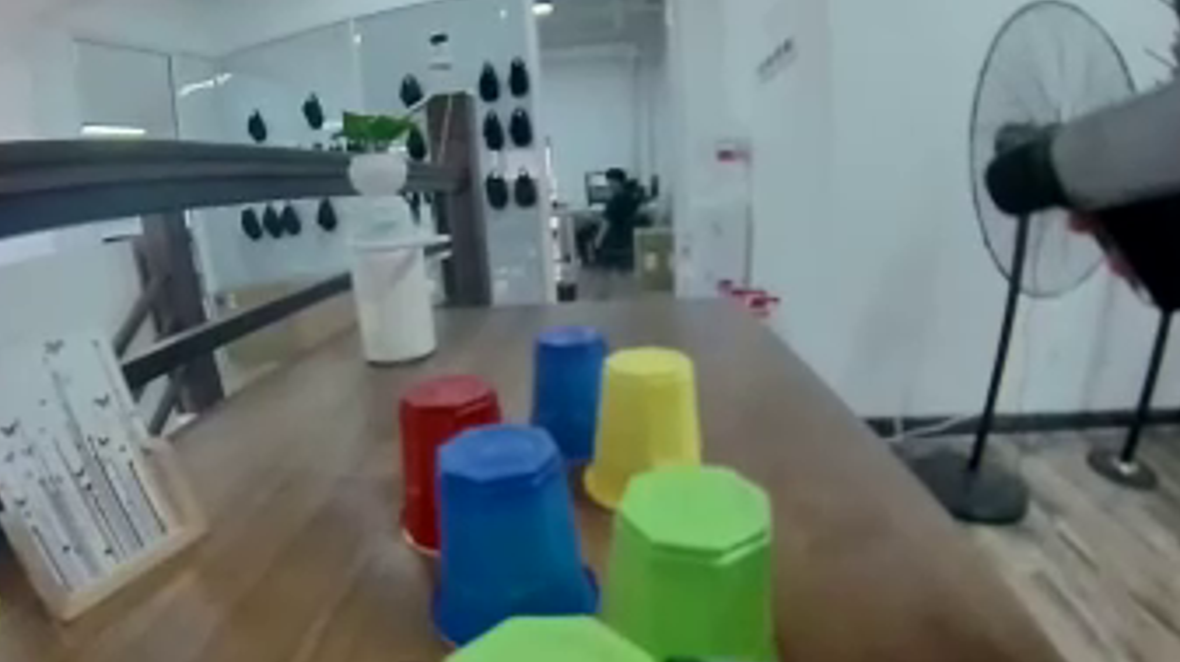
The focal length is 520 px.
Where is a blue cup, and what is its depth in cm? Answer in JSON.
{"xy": [505, 506], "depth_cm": 18.2}
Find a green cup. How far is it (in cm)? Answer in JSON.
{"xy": [688, 583], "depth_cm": 14.1}
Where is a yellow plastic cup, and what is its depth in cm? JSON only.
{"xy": [646, 425], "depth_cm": 27.3}
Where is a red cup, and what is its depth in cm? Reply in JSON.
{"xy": [446, 408], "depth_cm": 24.8}
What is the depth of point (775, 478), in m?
0.30
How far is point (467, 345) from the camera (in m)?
0.63
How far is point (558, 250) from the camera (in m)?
3.60
